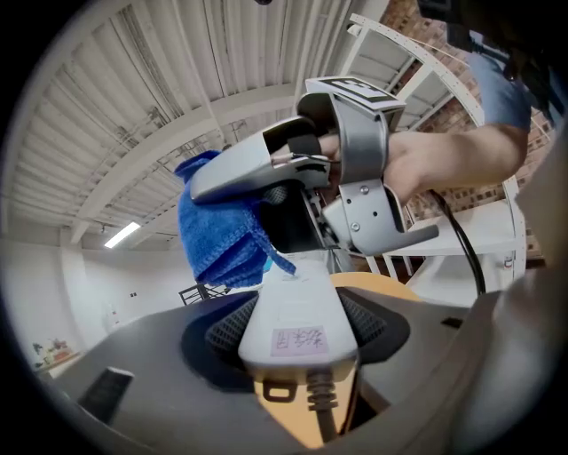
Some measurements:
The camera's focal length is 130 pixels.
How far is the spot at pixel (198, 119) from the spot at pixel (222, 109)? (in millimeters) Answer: 288 millimeters
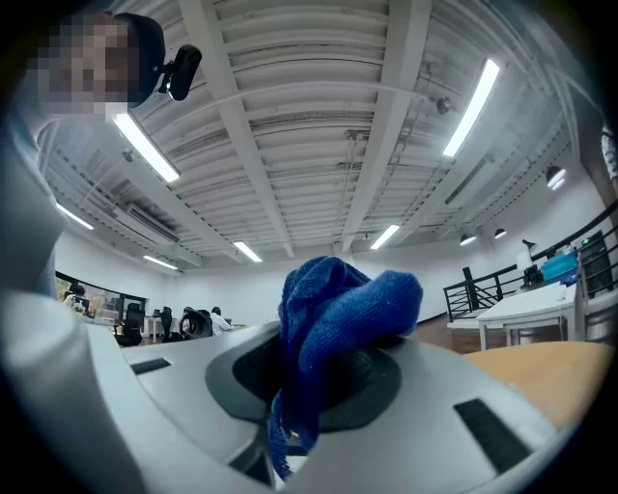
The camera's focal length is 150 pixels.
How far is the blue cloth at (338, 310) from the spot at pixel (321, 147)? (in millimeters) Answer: 2007 millimeters
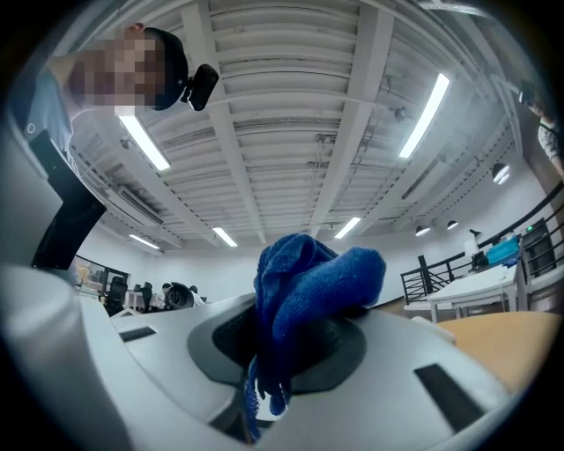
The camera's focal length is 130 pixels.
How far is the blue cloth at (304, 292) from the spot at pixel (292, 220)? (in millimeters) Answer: 3600 millimeters
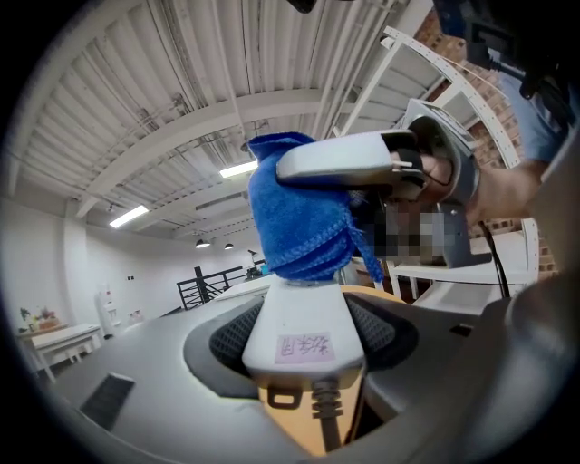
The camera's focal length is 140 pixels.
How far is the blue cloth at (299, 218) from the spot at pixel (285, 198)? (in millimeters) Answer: 18 millimeters
